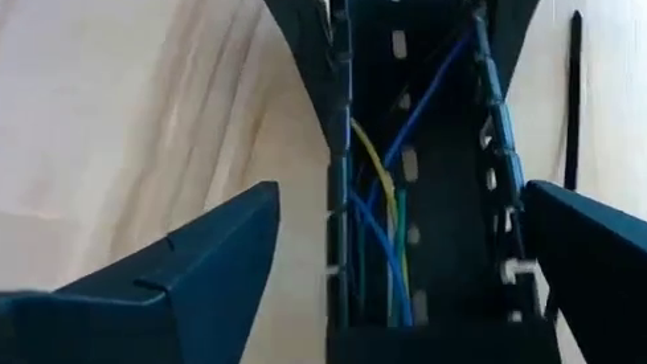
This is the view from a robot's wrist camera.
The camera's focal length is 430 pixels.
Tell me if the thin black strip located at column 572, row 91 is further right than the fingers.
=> Yes.
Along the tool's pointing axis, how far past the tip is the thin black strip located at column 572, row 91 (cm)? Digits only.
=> 6.4
